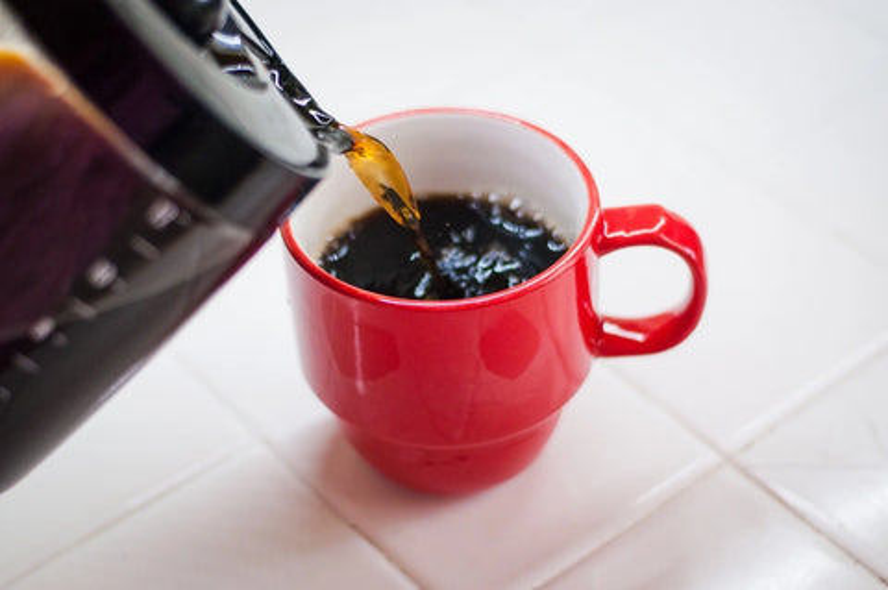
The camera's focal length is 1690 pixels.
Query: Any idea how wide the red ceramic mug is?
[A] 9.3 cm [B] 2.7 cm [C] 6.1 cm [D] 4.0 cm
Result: A
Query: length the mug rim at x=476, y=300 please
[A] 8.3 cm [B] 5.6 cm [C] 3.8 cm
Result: A
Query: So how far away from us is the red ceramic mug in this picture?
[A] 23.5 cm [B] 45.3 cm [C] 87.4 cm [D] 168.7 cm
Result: B
